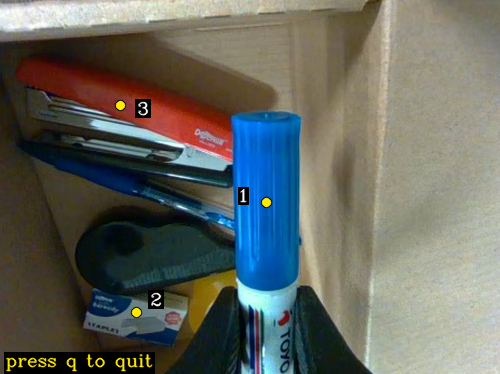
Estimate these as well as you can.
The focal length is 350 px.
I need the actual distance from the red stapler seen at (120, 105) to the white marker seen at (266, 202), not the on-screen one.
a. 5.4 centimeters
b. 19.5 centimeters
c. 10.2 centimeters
c. 10.2 centimeters
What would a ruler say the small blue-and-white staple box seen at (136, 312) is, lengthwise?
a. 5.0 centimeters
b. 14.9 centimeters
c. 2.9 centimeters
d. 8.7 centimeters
a. 5.0 centimeters
